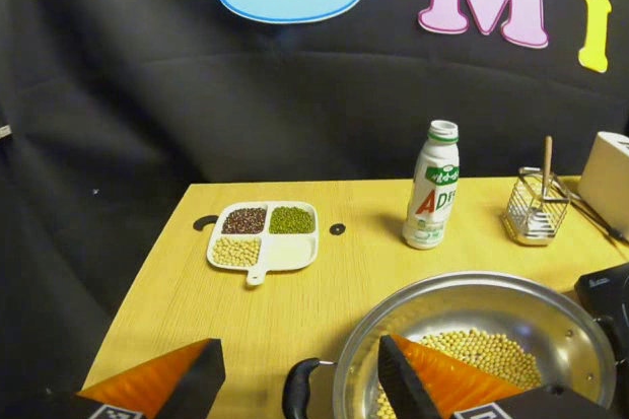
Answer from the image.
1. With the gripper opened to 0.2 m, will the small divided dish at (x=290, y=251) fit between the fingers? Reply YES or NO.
YES
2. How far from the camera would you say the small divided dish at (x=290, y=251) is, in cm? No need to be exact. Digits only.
45
